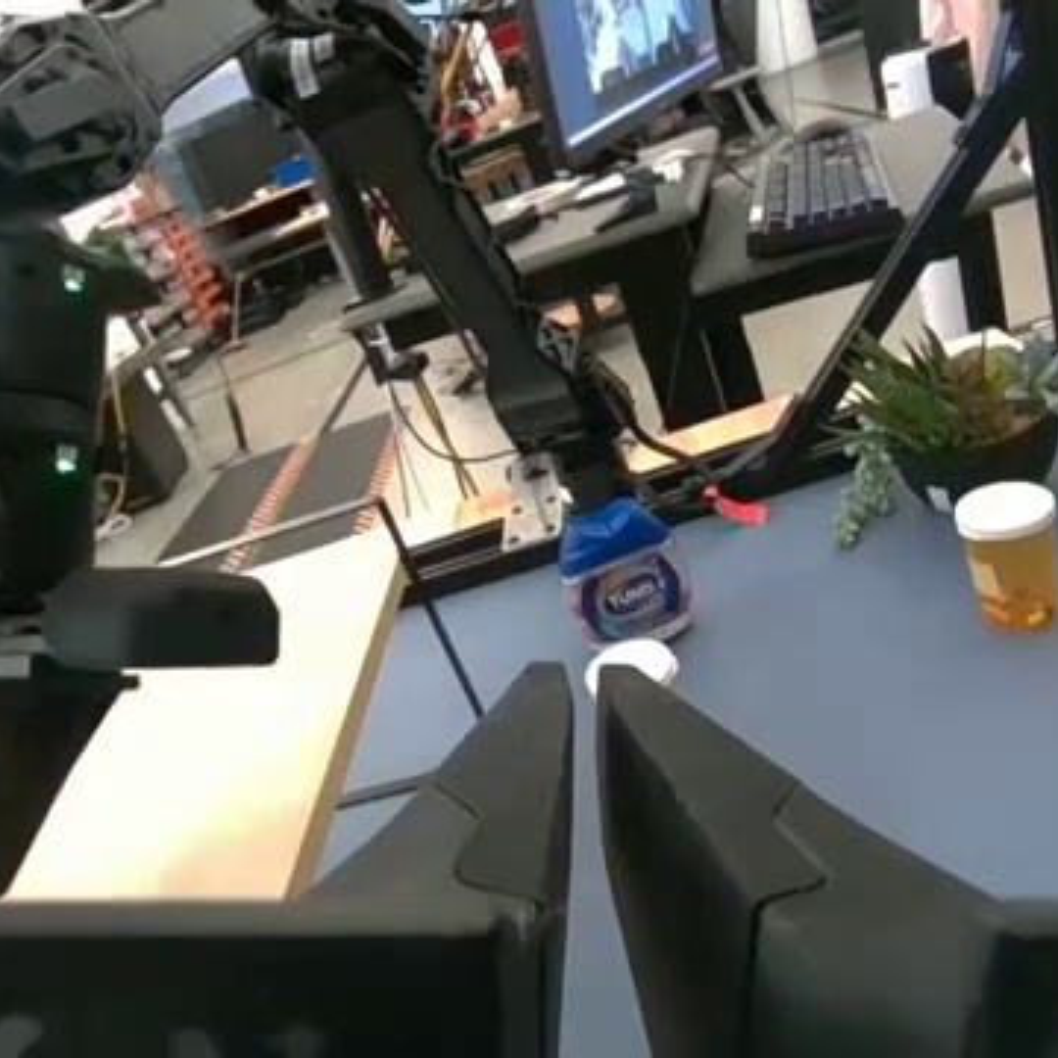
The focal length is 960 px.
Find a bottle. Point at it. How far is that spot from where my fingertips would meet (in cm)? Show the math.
Where the fingertips would meet: at (584, 704), depth ≈ 11.0 cm
Bottle: at (621, 571), depth ≈ 57.2 cm
Ahead = object depth − fingertip depth = 57.2 − 11.0 = 46.2 cm
Right of the fingertips ≈ 6.5 cm
Down from the fingertips ≈ 0.1 cm
Distance = √(ahead² + right² + down²) = √(46.2² + 6.5² + 0.1²) = 46.7 cm
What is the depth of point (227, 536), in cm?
324.0
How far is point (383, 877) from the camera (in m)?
0.060
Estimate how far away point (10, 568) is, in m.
0.280
